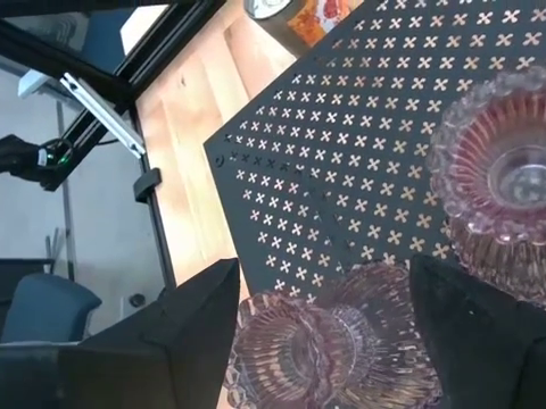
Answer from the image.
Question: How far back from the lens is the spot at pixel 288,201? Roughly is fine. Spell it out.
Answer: Two hundred twenty-one millimetres

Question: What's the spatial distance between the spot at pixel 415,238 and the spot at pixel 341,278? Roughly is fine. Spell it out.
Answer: Forty-two millimetres

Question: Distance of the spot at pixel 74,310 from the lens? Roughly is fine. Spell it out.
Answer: One thousand one hundred sixty-one millimetres

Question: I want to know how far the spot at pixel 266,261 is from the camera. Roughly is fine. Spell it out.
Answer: Two hundred twenty-three millimetres

